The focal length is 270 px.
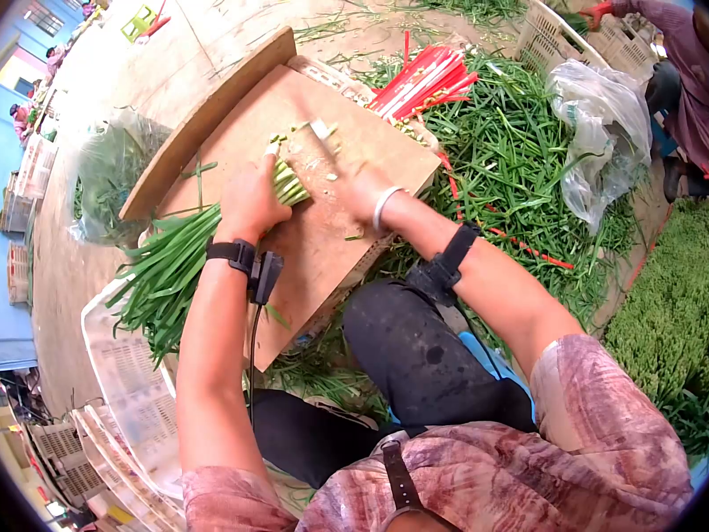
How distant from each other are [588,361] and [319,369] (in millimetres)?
711

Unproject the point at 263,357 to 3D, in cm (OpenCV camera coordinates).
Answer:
(-14.8, 15.1, 41.1)

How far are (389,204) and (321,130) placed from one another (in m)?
0.22

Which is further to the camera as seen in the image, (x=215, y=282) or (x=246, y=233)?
(x=246, y=233)

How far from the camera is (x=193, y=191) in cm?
43.6

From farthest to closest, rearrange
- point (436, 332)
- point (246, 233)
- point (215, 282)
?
point (436, 332) → point (246, 233) → point (215, 282)

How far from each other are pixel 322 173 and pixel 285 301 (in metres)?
0.20

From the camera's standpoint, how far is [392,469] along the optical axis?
20.9 cm

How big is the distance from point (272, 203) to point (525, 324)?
12.65 inches

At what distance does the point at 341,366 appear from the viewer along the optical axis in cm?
74.7

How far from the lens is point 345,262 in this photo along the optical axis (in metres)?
0.40

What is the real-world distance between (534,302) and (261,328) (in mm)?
377

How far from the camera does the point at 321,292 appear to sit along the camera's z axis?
15.66 inches

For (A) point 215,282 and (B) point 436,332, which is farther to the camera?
(B) point 436,332

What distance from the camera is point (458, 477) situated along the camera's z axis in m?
0.15

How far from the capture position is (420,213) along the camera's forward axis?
26.8cm

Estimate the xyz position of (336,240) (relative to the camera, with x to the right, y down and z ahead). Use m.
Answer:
(-0.026, -0.037, 0.398)

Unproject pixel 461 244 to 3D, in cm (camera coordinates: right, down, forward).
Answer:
(10.7, -2.0, 25.7)

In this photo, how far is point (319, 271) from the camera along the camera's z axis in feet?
1.30

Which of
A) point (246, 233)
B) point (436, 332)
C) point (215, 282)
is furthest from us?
point (436, 332)

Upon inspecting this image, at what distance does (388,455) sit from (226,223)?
1.044ft

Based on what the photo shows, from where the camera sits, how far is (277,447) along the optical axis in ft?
1.24
